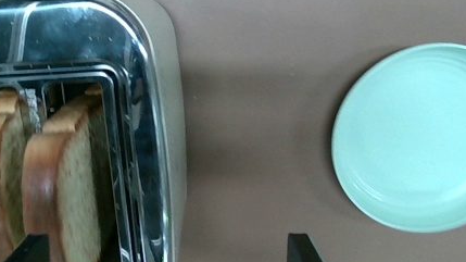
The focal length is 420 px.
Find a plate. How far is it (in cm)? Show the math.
Pixel: (435, 129)
Edge pixels: (433, 44), (433, 231)
Size in the image = 231 - 44 = 187 px
Real size: about 19.9 cm
Distance = focal length * real size / size in the image = 420 * 19.9 / 187 = 44.7 cm
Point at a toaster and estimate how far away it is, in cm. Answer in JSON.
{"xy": [46, 42], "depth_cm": 24.7}
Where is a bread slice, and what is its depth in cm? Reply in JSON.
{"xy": [65, 184], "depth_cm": 23.3}
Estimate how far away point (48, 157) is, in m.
0.227
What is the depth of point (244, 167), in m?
0.455
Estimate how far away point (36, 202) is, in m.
0.223
